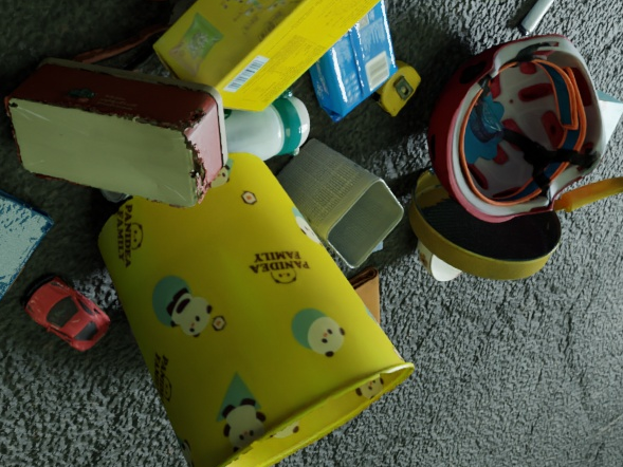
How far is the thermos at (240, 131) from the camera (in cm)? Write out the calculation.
Edges: (100, 192), (309, 123)
True size across the view ≈ 21.5 cm
Size in pixels = √((309 - 100)² + (192 - 123)²) = 220 px
Focal length ≈ 970 px
Distance = focal length × true size / size in pixels = 970 × 21.5 / 220 = 94.8 cm
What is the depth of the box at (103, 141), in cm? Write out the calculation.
Edges: (5, 107), (227, 151)
True size across the view ≈ 18.5 cm
Size in pixels = √((227 - 5)² + (151 - 107)²) = 226 px
Distance = focal length × true size / size in pixels = 970 × 18.5 / 226 = 79.4 cm
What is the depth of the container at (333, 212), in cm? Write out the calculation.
Edges: (291, 159), (381, 248)
True size across the view ≈ 14.1 cm
Size in pixels = √((381 - 291)² + (248 - 159)²) = 127 px
Distance = focal length × true size / size in pixels = 970 × 14.1 / 127 = 107.7 cm
